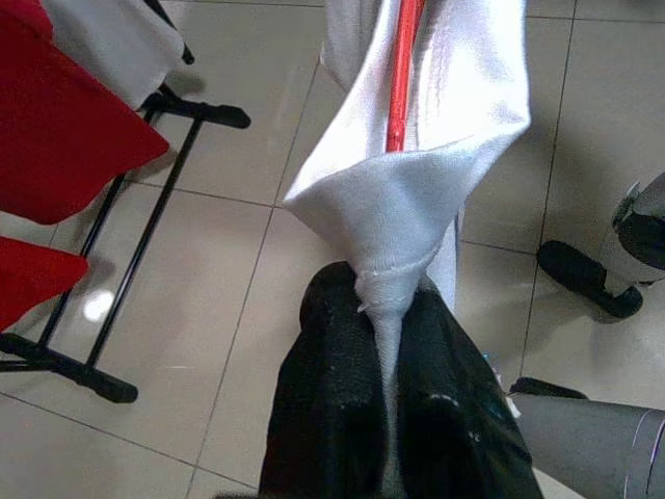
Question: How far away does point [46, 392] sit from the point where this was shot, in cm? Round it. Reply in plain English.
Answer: The depth at point [46, 392] is 90 centimetres.

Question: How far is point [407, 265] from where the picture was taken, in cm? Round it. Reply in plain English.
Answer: Point [407, 265] lies at roughly 7 centimetres from the camera.

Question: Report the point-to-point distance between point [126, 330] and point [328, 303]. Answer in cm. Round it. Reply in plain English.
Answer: The distance separating point [126, 330] and point [328, 303] is roughly 97 centimetres.

